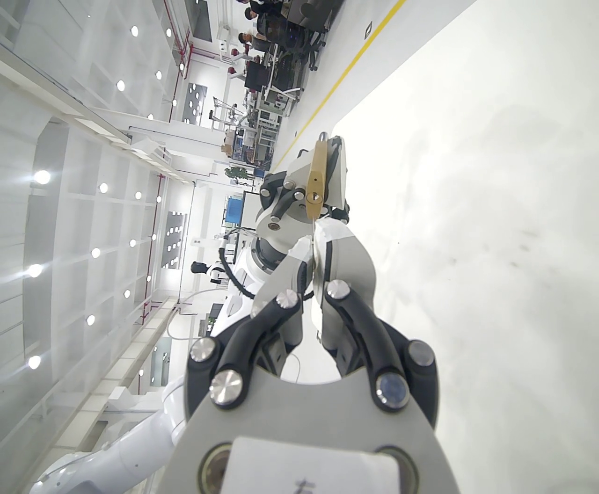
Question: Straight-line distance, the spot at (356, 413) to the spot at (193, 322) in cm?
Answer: 672.6 centimetres

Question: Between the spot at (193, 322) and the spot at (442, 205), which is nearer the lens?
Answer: The spot at (442, 205)

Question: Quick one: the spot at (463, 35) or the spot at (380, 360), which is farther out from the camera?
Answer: The spot at (463, 35)

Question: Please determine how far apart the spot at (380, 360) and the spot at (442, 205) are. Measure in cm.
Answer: 29.1 centimetres

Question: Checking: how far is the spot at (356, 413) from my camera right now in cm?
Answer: 5.3 centimetres

